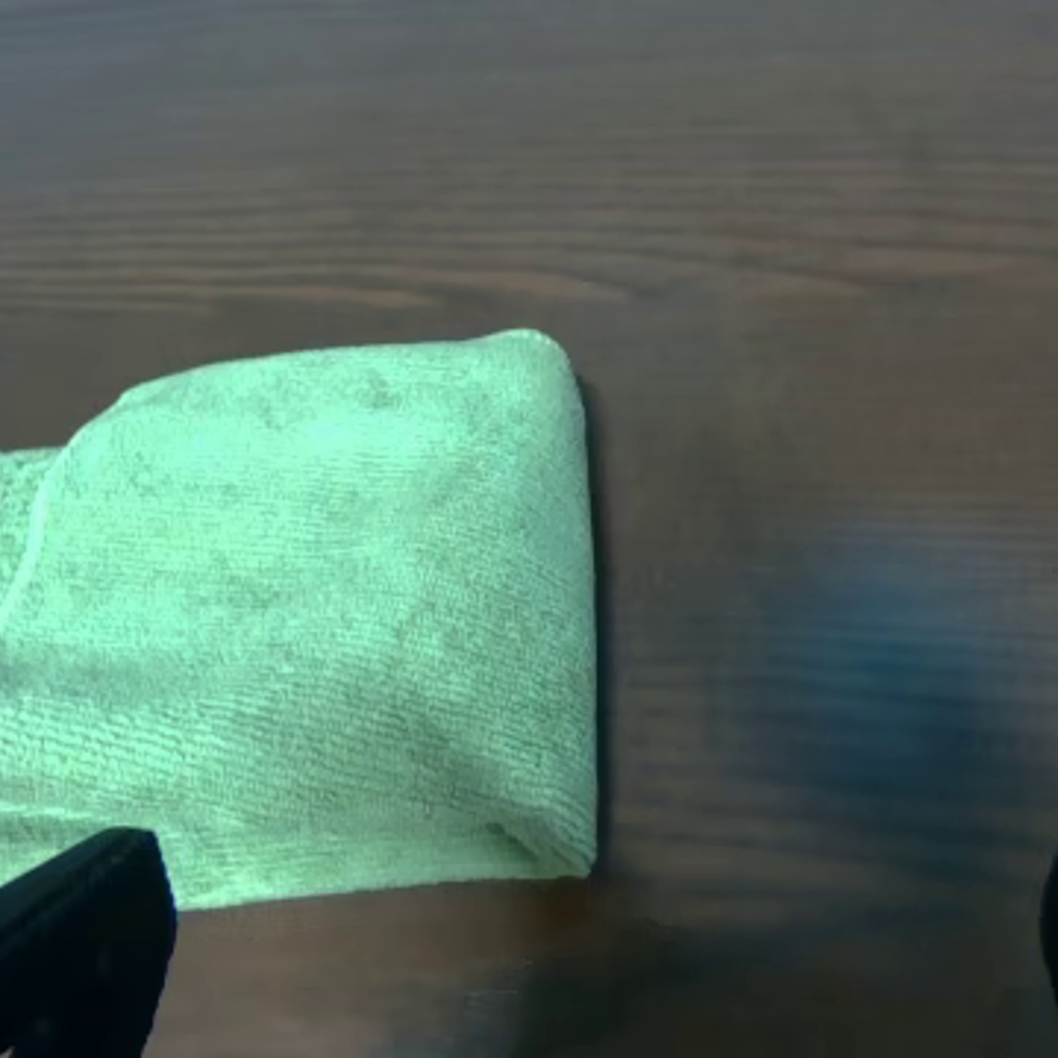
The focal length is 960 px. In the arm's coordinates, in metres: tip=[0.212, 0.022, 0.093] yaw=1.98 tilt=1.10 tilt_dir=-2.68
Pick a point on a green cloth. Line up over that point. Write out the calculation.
Green cloth: at (251, 621)
Going straight down, the gripper lands at: (633, 1037)
Offset right in the picture ≈ -0.073 m
Offset up in the picture ≈ 0.070 m
Picture right, in the arm's axes = (cos(yaw), sin(yaw)) = (cos(1.98), sin(1.98)) = (-0.398, 0.917)
Picture up, in the arm's axes = (-sin(yaw), cos(yaw)) = (-0.917, -0.398)
Move = offset right × picture right + offset up × picture up = -0.073 × (-0.398, 0.917) + 0.070 × (-0.917, -0.398) = (-0.035, -0.095) m
New position = tip + move = (0.212, 0.022) + (-0.035, -0.095) = (0.177, -0.073) m
Distance to move = √((-0.035)² + (-0.095)²) = 0.101 m
Lined up before the move (within 0.02 m)? 0.101 ≥ 0.02, so no
